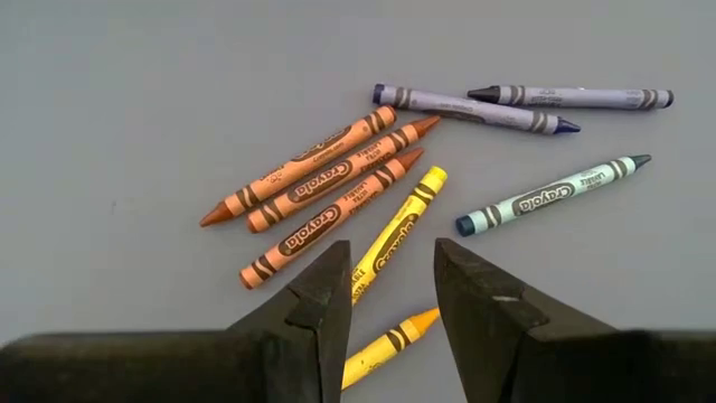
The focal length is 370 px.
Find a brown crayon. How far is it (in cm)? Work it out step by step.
Position in the image: (354, 134)
Endpoints: (200, 225), (393, 111)
Apparent span = √((393 − 200)² + (225 − 111)²) = 224 px
Real span ≈ 9.2 cm
Distance from the camera = focal length × real span ÷ apparent span = 370 × 9.2 ÷ 224 = 15.2 cm
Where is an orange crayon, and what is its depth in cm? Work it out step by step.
Position in the image: (319, 185)
Endpoints: (247, 226), (438, 116)
Apparent span = √((438 − 247)² + (226 − 116)²) = 220 px
Real span ≈ 9.3 cm
Distance from the camera = focal length × real span ÷ apparent span = 370 × 9.3 ÷ 220 = 15.6 cm
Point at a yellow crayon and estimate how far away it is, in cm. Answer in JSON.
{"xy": [398, 227], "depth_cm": 14.8}
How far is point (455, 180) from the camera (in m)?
0.16
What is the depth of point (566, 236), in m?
0.16
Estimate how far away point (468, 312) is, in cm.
8.0
